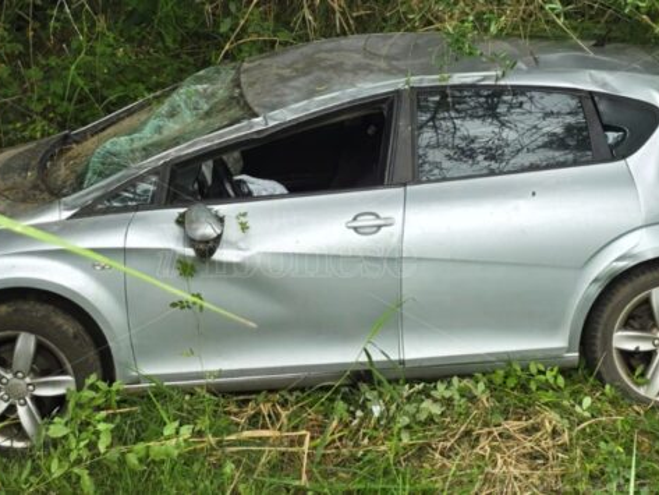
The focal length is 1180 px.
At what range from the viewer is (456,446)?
14.4 ft

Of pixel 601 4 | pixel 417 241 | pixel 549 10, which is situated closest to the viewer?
pixel 417 241

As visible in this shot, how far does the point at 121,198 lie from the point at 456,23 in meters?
1.82

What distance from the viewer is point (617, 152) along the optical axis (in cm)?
449

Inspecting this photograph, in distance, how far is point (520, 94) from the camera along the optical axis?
179 inches

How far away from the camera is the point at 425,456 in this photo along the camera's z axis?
14.3 feet

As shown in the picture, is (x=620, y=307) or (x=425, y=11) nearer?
(x=620, y=307)

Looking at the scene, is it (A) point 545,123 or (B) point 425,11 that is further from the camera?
(B) point 425,11

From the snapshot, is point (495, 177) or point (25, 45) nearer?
point (495, 177)

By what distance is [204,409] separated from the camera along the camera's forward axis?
445 centimetres

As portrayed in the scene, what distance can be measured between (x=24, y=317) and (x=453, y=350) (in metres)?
1.62

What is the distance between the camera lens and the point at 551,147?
4496 millimetres

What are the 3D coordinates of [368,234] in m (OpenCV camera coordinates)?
(0.14, -0.05, 4.36)

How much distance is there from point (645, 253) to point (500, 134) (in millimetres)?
696

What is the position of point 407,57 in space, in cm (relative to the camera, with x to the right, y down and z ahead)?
(32, -78, 486)

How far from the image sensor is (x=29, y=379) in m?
4.40

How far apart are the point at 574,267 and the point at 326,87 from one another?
3.83ft

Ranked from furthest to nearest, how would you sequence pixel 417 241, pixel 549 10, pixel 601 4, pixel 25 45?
pixel 25 45, pixel 601 4, pixel 549 10, pixel 417 241

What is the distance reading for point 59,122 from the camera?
280 inches

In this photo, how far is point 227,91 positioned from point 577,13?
101 inches

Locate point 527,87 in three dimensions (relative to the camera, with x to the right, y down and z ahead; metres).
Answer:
(0.76, -0.61, 4.54)

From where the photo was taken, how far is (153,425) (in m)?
4.36

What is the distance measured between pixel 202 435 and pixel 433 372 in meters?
0.92
